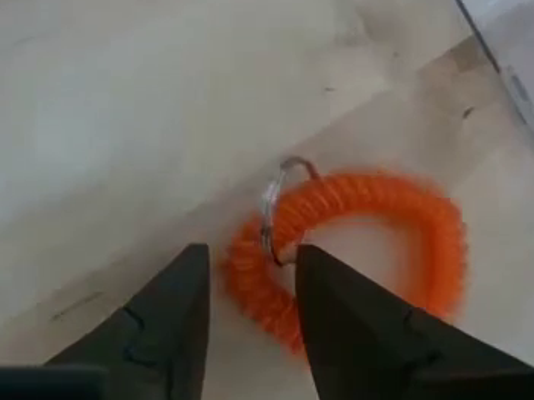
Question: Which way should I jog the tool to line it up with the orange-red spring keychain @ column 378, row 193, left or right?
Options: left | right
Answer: right

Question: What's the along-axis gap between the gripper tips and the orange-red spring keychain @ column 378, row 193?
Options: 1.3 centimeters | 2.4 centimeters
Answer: 1.3 centimeters

